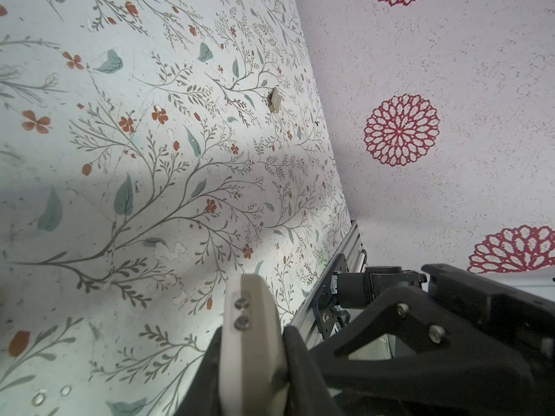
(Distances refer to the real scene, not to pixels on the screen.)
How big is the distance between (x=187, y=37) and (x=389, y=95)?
1.829ft

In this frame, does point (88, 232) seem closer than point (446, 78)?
Yes

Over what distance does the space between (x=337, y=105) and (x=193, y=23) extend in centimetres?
51.5

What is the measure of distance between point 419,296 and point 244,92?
0.315 metres

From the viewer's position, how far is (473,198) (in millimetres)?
614

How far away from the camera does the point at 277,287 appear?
1.068ft

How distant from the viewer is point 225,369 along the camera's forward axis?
0.205ft

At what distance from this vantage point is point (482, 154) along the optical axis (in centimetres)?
58.8

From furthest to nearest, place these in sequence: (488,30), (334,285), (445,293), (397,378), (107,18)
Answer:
(488,30) → (334,285) → (107,18) → (445,293) → (397,378)

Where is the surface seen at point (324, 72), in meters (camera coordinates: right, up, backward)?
(0.134, 0.373, -0.696)

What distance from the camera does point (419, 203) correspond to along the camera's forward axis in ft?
2.187

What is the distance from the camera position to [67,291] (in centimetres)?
13.2

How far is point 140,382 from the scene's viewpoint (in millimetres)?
159

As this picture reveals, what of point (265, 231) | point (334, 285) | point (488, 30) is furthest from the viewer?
point (488, 30)

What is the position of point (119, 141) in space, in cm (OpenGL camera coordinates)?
(-12.6, 5.0, -17.4)

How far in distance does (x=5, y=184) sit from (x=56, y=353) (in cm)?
9.5

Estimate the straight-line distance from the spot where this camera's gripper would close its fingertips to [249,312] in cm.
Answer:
2.2

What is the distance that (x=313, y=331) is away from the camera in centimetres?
38.8

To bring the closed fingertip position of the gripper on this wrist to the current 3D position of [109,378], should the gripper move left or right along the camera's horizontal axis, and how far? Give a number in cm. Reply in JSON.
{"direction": "left", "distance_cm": 10.0}

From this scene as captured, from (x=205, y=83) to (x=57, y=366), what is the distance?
27.4 centimetres

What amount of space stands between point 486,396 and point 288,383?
3.45 inches

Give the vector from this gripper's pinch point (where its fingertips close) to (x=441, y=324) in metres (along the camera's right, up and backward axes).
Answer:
(0.087, -0.002, -0.026)

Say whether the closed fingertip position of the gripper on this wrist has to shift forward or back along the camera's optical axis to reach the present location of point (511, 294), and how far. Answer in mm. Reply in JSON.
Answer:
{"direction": "forward", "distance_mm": 24}

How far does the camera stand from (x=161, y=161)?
203mm

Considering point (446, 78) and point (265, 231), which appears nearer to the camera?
point (265, 231)

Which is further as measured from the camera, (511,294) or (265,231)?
(265,231)

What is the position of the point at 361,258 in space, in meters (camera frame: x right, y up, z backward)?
(0.232, -0.133, -0.682)
